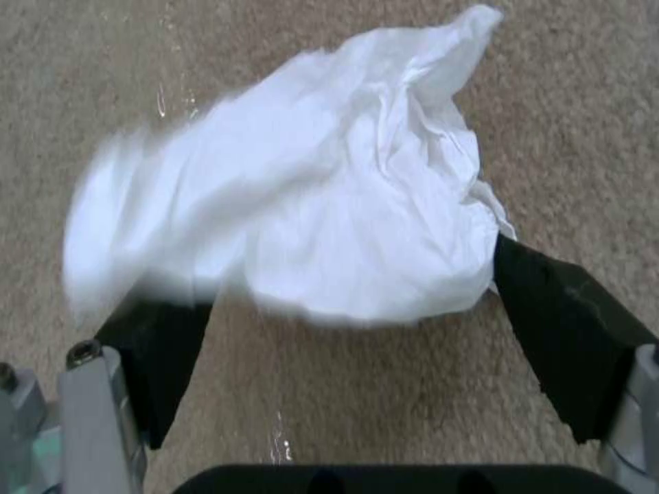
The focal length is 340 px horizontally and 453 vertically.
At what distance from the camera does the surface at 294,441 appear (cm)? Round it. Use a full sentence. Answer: The distance between the lens and the surface at 294,441 is 13 centimeters.
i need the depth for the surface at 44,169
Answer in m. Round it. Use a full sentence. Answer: The distance between the lens and the surface at 44,169 is 0.18 meters.
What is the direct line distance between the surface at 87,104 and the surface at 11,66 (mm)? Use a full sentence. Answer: The segment joining the surface at 87,104 and the surface at 11,66 has a length of 65 millimeters.
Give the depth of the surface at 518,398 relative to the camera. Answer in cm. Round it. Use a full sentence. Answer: From where the picture was taken, the surface at 518,398 is about 11 centimeters away.
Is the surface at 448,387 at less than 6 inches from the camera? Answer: Yep
